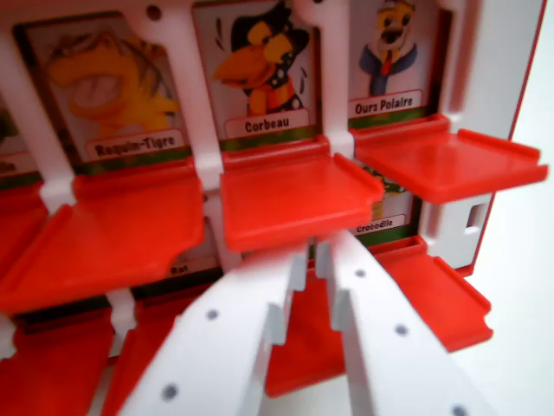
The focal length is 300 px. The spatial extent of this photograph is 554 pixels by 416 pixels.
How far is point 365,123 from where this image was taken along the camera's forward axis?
0.261 ft

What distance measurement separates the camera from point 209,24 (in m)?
0.061

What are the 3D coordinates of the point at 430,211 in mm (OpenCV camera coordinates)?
(46, 4, 91)

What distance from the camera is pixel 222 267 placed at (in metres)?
0.084

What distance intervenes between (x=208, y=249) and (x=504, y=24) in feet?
0.295

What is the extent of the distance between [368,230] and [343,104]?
0.149 feet

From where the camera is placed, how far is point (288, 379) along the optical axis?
0.062 m

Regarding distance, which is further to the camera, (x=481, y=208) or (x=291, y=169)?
(x=481, y=208)

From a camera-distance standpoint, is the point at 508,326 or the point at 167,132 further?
the point at 508,326

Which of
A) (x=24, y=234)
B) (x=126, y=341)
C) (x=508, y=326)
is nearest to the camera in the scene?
(x=24, y=234)

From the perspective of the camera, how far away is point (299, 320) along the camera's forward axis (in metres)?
0.076

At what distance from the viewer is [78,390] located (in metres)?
0.065

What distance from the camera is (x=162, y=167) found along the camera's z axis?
2.66 inches

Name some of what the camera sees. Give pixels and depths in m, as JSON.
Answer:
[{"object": "Corbeau card", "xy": [264, 74], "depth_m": 0.068}, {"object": "white game board", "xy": [511, 95], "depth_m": 0.074}]

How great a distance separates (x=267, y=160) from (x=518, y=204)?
0.382 feet

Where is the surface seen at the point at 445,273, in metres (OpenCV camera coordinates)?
(0.047, 0.021, 0.086)

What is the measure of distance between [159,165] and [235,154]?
18 millimetres

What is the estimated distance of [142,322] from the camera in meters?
0.082
